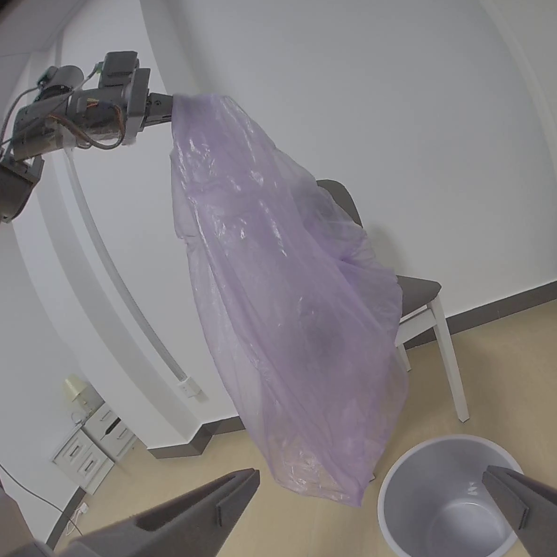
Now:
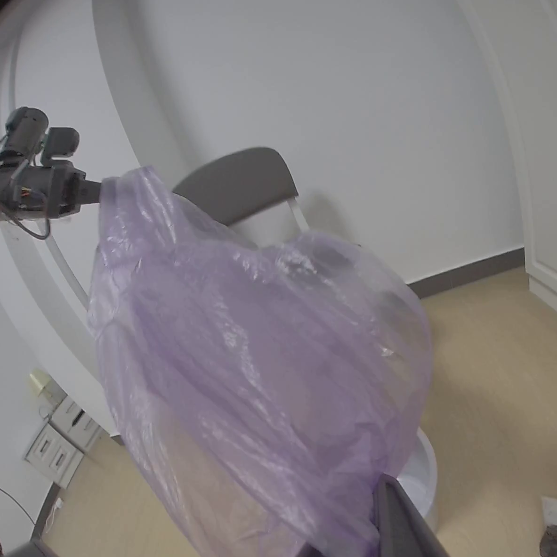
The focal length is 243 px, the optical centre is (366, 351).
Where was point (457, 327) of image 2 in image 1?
[508, 356]
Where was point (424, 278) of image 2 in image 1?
[473, 309]
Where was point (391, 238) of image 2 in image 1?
[444, 270]
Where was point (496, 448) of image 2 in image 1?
[555, 471]
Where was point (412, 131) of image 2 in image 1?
[464, 169]
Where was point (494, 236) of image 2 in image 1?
[538, 268]
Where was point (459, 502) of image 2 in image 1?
hidden
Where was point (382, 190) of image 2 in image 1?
[436, 225]
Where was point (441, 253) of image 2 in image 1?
[489, 284]
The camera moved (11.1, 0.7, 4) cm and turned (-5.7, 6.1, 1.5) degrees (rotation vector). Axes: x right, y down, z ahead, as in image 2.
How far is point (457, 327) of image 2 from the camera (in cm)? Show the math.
In image 1: (508, 356)
Lens distortion: too large to triangulate
Depth by eye ≈ 84.8 cm
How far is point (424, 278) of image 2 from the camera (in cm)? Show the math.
In image 1: (473, 309)
Lens distortion: too large to triangulate
Depth by eye ≈ 102.7 cm
